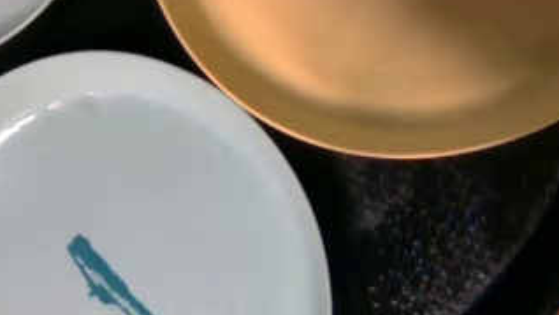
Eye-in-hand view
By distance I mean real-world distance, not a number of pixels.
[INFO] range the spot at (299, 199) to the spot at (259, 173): 19 millimeters
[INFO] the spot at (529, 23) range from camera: 181 millimeters
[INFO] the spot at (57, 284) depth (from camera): 226 millimeters
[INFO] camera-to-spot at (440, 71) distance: 191 millimeters
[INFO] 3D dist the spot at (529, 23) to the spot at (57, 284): 197 millimeters
